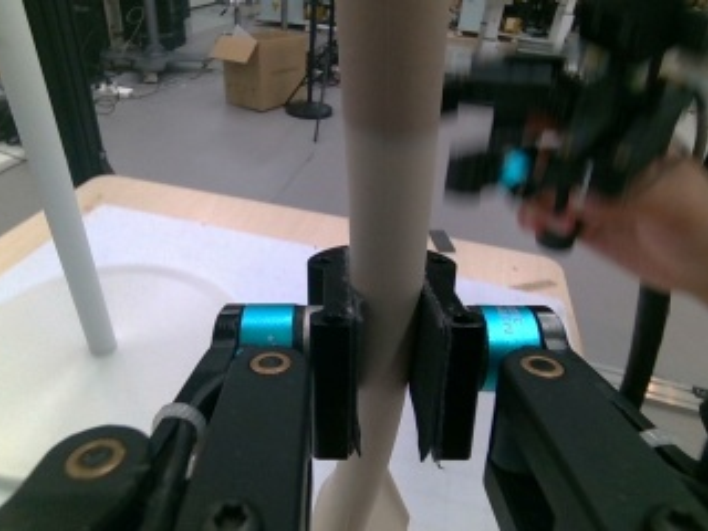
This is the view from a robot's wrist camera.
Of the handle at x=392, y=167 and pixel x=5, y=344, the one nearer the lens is the handle at x=392, y=167.
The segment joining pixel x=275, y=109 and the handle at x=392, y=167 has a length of 283.2cm.
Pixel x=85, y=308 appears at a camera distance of 30.8cm.
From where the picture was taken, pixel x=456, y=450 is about 8.3cm away.
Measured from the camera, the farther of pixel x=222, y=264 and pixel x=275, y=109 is pixel x=275, y=109.
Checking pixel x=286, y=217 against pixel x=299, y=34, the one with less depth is pixel x=286, y=217.
